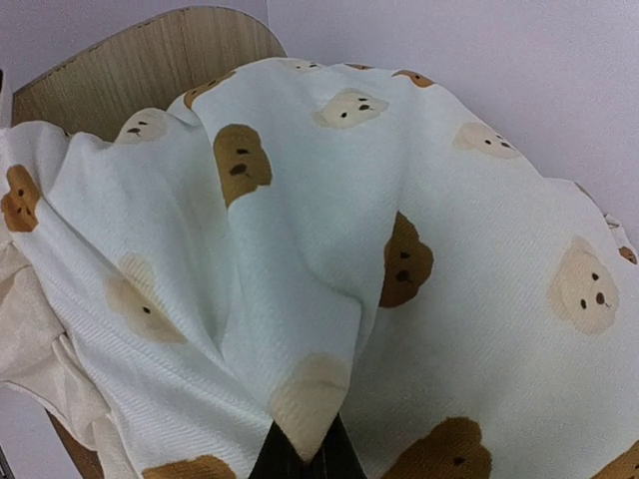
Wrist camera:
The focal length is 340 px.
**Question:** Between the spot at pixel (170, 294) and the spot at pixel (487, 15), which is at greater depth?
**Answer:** the spot at pixel (487, 15)

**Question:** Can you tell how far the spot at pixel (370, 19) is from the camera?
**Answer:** 42.7 centimeters

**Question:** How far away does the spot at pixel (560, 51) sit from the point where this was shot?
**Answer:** 28.1 centimeters

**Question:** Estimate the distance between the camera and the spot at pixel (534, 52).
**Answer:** 30.6 centimeters

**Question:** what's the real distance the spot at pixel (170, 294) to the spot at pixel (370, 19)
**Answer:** 49.0 centimeters

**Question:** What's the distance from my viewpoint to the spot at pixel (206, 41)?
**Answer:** 24.8 centimeters

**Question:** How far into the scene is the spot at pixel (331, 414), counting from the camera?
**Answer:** 7.0 centimeters

